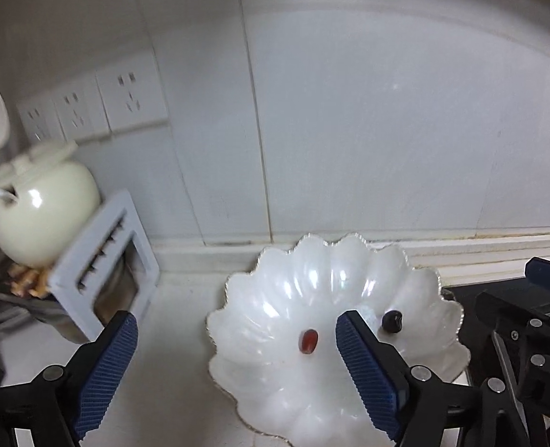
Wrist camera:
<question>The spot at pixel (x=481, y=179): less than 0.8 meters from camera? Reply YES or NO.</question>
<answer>YES</answer>
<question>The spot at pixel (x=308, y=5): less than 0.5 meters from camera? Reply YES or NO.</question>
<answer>YES</answer>
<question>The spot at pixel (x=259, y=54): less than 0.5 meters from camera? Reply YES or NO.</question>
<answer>YES</answer>
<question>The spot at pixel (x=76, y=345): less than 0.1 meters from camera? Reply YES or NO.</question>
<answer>NO</answer>
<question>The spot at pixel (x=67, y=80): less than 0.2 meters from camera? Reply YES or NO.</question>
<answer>NO</answer>
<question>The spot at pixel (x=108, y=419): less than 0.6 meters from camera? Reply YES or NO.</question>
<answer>YES</answer>
